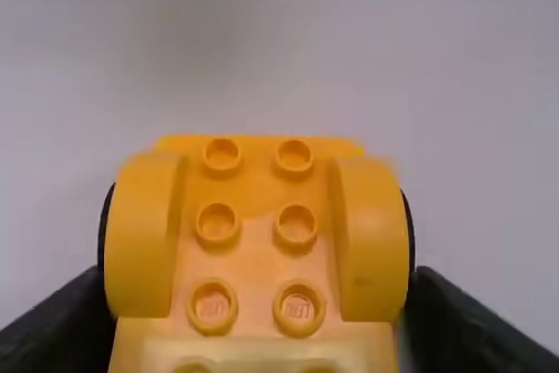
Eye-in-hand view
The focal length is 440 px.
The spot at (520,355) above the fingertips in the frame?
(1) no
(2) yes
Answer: 1
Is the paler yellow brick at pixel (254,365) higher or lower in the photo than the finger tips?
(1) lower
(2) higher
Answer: 1
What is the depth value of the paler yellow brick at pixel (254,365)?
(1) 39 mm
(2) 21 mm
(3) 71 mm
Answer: 3
